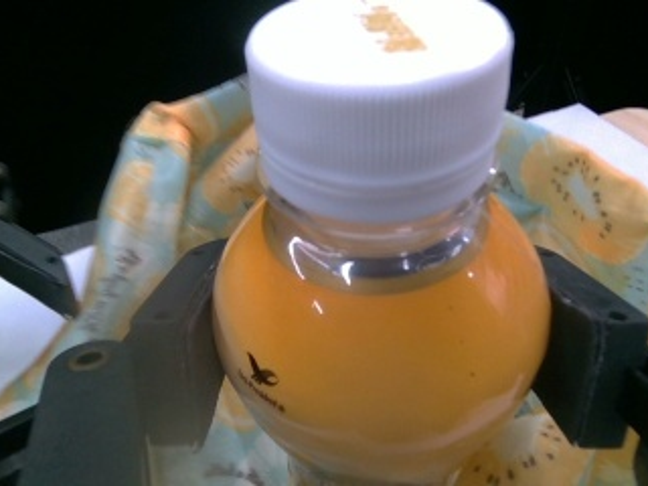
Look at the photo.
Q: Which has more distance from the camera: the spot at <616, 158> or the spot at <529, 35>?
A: spot at <529, 35>
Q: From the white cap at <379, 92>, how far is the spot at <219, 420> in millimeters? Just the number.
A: 212
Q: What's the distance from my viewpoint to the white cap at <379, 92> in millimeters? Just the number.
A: 46
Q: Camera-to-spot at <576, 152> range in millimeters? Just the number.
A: 146
